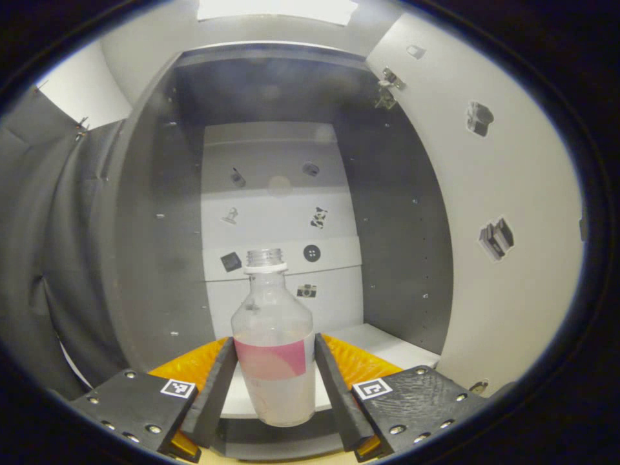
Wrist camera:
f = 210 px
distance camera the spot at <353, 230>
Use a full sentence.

Looking through the camera, the spot at <353, 230> is about 53.3 cm away.

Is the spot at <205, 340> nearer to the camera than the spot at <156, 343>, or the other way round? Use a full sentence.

Depth-wise, of the spot at <156, 343> and the spot at <205, 340>, the nearer is the spot at <156, 343>.

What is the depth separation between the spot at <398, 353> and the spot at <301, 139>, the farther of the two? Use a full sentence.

In this image, the spot at <301, 139> is behind the spot at <398, 353> by roughly 26.2 cm.

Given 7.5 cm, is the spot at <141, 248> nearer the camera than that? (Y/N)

N

